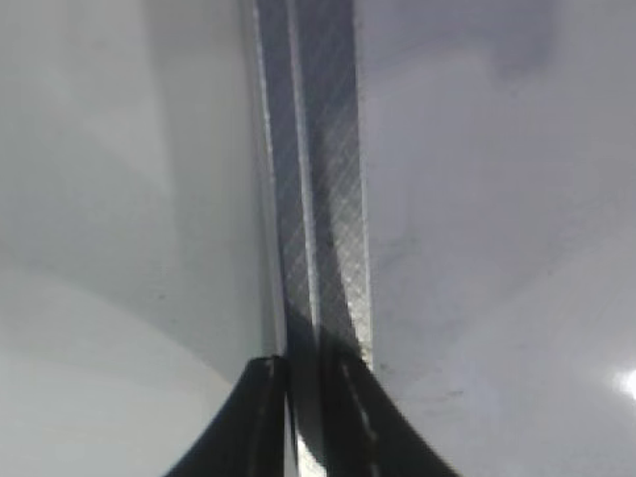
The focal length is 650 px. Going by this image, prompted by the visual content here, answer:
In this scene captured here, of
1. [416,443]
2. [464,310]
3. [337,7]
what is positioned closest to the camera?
[416,443]

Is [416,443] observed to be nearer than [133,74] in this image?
Yes

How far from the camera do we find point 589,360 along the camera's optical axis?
0.138 metres

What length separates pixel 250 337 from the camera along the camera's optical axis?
134 millimetres

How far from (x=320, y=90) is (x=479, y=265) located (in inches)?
1.83

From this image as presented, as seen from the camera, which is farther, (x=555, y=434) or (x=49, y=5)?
(x=555, y=434)

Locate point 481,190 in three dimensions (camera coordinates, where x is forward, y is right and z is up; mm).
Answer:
(122, 30, 9)

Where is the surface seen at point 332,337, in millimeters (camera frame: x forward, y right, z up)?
(122, 3, -19)

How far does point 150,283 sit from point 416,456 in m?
0.067

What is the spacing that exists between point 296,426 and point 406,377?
2.4 cm

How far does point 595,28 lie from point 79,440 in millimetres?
129

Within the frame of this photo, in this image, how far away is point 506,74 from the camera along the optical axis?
11.7 cm

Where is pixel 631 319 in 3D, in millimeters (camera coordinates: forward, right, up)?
(137, 64, -17)

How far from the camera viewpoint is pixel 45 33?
11.1 centimetres

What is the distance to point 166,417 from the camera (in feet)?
0.455

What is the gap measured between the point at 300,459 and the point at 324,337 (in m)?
0.026

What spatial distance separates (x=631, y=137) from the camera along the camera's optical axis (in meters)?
0.125

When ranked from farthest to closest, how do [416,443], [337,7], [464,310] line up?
[464,310]
[337,7]
[416,443]

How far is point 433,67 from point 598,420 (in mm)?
86

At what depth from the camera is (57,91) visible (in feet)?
0.375

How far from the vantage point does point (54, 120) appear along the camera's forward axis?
116 millimetres

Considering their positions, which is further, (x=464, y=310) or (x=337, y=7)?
(x=464, y=310)

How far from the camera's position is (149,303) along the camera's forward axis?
0.130m
